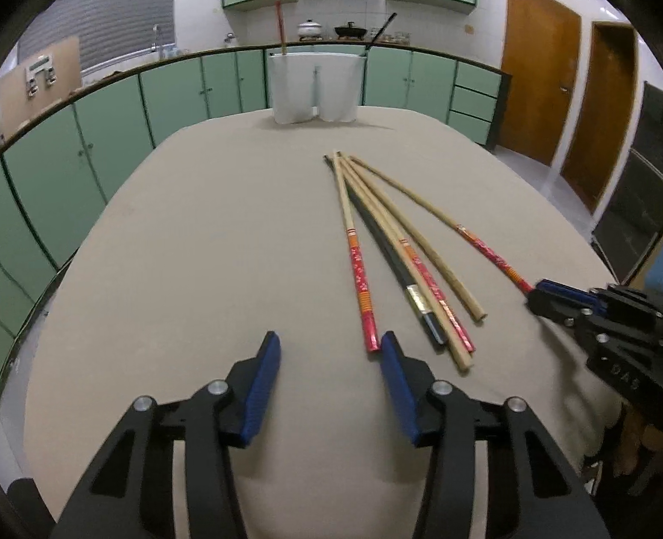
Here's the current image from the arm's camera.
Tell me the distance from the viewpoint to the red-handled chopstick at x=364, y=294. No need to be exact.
0.14 meters
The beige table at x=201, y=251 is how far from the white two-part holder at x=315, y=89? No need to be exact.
0.33 meters
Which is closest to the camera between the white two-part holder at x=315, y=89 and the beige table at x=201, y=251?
the beige table
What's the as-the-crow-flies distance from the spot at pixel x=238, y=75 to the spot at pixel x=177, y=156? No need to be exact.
1.97 meters
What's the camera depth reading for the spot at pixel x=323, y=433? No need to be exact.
0.10 meters
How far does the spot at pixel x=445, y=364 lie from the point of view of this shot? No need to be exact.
0.12 meters
